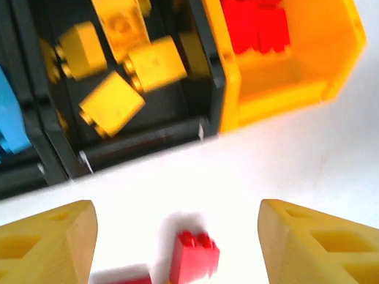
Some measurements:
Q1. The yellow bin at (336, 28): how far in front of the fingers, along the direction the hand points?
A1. 16.8 cm ahead.

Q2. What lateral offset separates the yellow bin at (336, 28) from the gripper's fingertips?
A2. I'd say 13.1 cm to the right.

